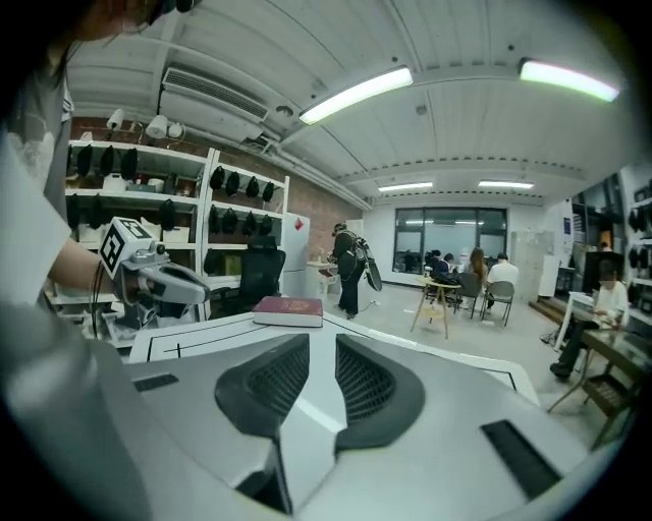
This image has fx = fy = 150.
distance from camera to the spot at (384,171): 304 cm
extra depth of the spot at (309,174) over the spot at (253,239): 126 cm
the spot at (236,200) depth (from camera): 203 cm
